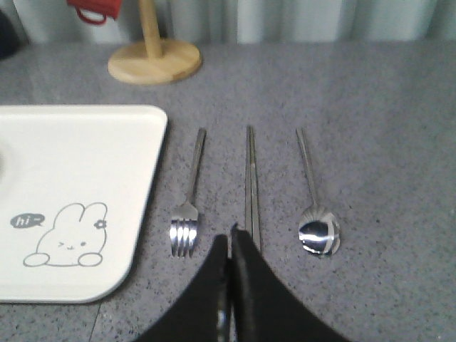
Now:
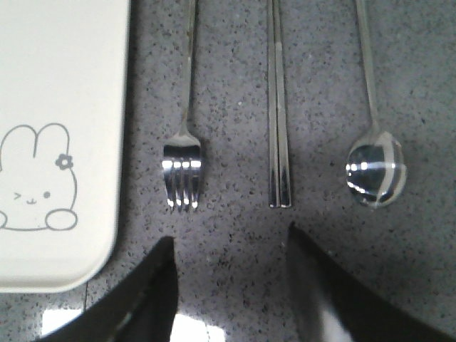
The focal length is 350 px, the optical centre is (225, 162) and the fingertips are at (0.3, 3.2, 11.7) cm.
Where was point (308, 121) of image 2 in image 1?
[272, 205]
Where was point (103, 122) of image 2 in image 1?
[132, 202]
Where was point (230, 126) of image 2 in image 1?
[219, 207]
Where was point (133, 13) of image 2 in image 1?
[162, 149]
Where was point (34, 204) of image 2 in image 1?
[72, 250]
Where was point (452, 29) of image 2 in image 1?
[363, 161]
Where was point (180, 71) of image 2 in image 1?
[188, 177]
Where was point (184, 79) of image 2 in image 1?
[191, 181]
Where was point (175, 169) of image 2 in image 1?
[179, 226]
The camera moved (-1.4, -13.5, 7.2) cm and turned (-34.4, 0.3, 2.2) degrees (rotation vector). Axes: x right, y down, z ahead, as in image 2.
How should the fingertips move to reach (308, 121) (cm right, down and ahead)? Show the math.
In image 1: (272, 205)
Lens distortion: small
Corrected for the turn = (272, 205) rotated by (34.4, -0.3, -2.2) degrees = (273, -21)
Disparity in y = -21 - 121 = -142 px
Pixels from centre = -21 - 162 = -183 px
Depth = (focal length * move down - pixels from centre * move ahead) / disparity = (350 * (-13.5) - (-183) * 7.2) / (-142) = (-4725 - (-1317.6)) / (-142) = -3407.4 / (-142) = 24.0 cm
Right of the camera = (x - centre x) * depth / focal length = (308 - 225) * 24.0 / 350 = 5.7 cm
Down from the camera = (y - centre y) * depth / focal length = (121 - 162) * 24.0 / 350 = -2.8 cm
Offset = (right, down, depth) - fingertips = (5.7, -2.8, 24.0) - (0.3, 3.2, 11.7) = (5.4, -6.0, 12.3) cm
Between the fingers? no
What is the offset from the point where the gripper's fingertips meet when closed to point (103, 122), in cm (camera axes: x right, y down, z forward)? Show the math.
In image 1: (132, 202)
Lens distortion: small
Corrected for the turn = (132, 202) rotated by (34.4, -0.3, -2.2) degrees = (116, -19)
Disparity in y = -19 - 122 = -141 px
Pixels from centre = -19 - 162 = -181 px
Depth = (focal length * move down - pixels from centre * move ahead) / disparity = (350 * (-13.5) - (-181) * 7.2) / (-141) = (-4725 - (-1303.2)) / (-141) = -3421.8 / (-141) = 24.3 cm
Right of the camera = (x - centre x) * depth / focal length = (103 - 225) * 24.3 / 350 = -8.5 cm
Down from the camera = (y - centre y) * depth / focal length = (122 - 162) * 24.3 / 350 = -2.8 cm
Offset = (right, down, depth) - fingertips = (-8.5, -2.8, 24.3) - (0.3, 3.2, 11.7) = (-8.8, -6.0, 12.6) cm
Between the fingers? no
